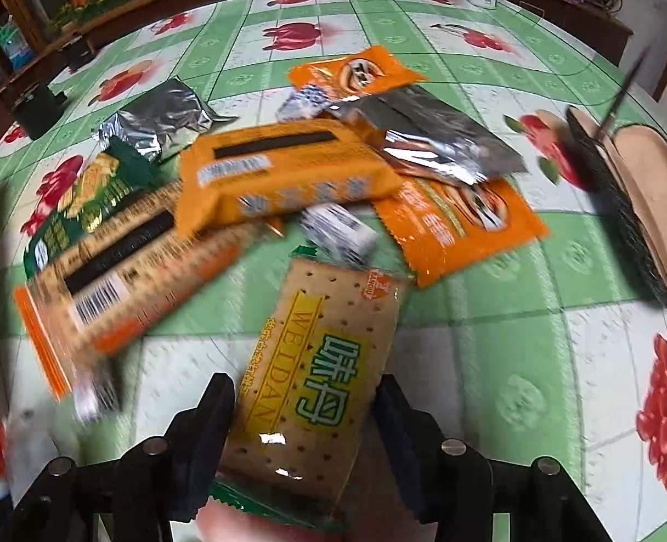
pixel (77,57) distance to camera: 36.2 cm
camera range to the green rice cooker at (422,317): Not found
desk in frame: YES
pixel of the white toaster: No white toaster in this image
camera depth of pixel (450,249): 14.1 cm
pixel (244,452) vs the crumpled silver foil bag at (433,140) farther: The crumpled silver foil bag at (433,140)
